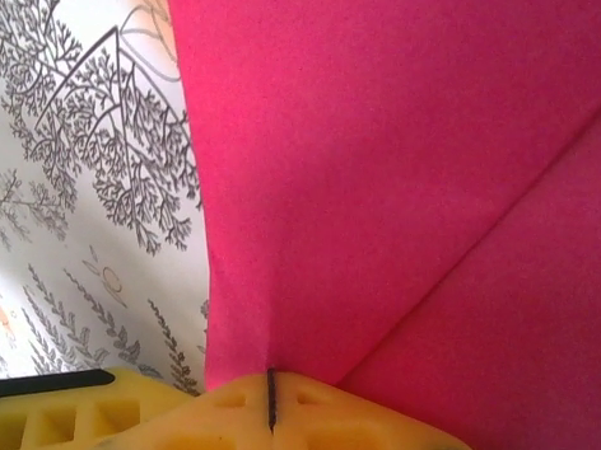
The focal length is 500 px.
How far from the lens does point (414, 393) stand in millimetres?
77

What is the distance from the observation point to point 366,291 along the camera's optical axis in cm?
7.4

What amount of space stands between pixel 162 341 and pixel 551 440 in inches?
3.48

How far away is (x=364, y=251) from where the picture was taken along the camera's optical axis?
0.234 ft

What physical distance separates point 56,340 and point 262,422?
0.455 feet

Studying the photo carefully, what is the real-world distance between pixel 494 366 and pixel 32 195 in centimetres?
12.7

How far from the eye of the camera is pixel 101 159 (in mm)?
106

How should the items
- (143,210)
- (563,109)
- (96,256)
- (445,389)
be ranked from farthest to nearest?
(96,256), (143,210), (445,389), (563,109)

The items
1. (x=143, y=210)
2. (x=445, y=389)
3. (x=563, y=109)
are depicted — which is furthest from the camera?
(x=143, y=210)

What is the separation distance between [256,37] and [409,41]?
2.1 cm

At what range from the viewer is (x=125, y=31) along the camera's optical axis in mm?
83

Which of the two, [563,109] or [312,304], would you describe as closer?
[563,109]

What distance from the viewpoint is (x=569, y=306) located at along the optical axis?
0.060 metres

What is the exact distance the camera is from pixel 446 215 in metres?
0.063

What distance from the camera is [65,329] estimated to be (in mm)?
168

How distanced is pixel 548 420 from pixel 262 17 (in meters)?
0.064

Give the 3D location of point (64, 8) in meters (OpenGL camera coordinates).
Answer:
(-0.045, 0.042, -0.090)

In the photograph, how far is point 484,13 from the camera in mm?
51

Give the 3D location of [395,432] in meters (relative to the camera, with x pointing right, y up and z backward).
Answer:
(0.013, -0.028, -0.069)

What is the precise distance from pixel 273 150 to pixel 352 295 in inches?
0.97

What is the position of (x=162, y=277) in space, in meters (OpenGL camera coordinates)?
(-0.031, -0.012, -0.111)

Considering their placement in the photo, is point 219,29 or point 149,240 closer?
point 219,29

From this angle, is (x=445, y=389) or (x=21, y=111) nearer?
(x=445, y=389)
